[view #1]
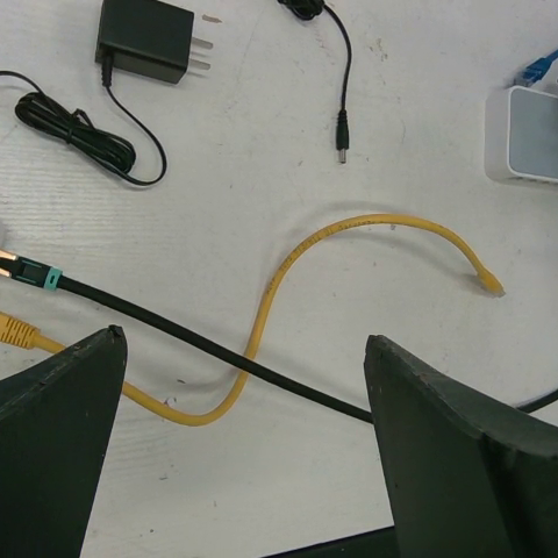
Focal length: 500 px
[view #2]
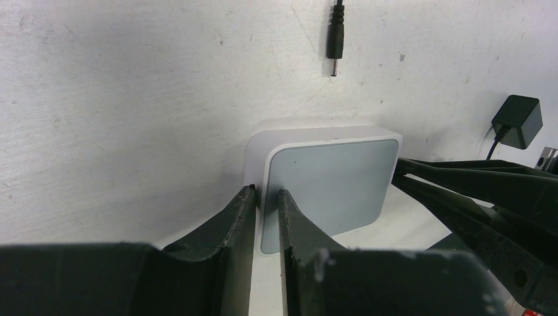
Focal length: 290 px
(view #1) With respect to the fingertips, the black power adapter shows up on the left side of the frame.
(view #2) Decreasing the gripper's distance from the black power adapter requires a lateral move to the right.
